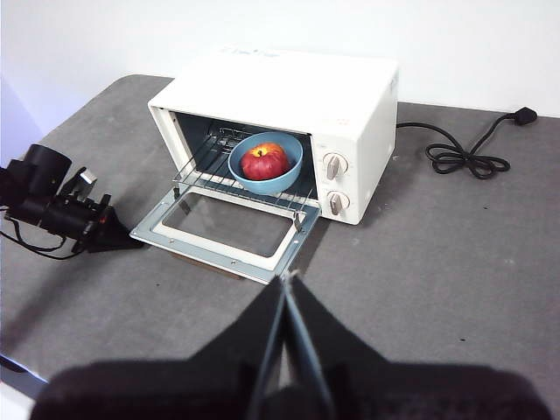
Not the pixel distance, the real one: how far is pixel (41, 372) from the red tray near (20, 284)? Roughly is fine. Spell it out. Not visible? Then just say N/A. N/A
Pixel (157, 217) is how far from the camera? Roughly is fine. Spell it out. Sixty-nine centimetres.
I'm wondering how far pixel (297, 192) is from pixel (172, 214). Roughly is fine. Spell it out. Twenty-five centimetres.
Locate the oven with one point. Not visible? Then just say N/A. (350, 105)
